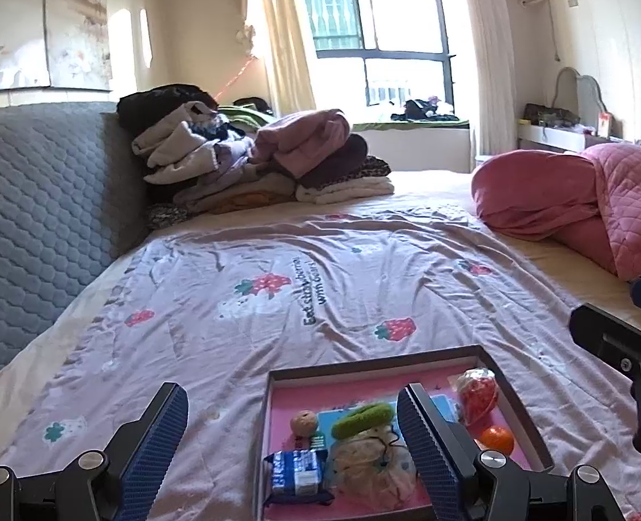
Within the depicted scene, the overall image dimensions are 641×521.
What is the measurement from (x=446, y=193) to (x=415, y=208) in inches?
10.74

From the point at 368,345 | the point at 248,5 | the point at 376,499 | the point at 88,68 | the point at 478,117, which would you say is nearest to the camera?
the point at 376,499

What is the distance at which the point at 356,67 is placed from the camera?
3.156 metres

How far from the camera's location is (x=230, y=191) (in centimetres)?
133.0

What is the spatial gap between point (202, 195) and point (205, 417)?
1078mm

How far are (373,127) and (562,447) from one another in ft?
9.294

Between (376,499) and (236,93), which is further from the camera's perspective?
(236,93)

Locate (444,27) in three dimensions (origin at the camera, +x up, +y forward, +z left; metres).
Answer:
(2.493, 2.976, -1.338)

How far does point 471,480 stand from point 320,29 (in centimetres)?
377.7

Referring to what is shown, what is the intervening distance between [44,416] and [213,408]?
0.910 feet

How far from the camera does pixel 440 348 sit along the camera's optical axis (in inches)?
19.84

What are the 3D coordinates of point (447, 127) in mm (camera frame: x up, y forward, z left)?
(1171, 2793, -1110)

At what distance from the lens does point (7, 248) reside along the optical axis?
567mm

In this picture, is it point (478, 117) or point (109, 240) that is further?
point (478, 117)

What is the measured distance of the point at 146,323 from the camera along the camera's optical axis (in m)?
0.608

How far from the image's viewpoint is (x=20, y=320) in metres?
0.563

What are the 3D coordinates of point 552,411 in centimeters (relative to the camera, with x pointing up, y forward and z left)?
(-18.0, 34.8, -30.1)

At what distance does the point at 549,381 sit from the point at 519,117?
125.02 inches

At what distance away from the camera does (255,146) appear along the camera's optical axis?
4.787 ft

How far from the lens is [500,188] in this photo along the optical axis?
2.907 feet

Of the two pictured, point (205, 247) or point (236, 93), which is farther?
point (236, 93)

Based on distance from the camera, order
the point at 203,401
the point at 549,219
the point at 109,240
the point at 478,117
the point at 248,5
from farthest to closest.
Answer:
1. the point at 478,117
2. the point at 248,5
3. the point at 109,240
4. the point at 549,219
5. the point at 203,401

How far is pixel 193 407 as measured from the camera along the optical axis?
41.6 cm
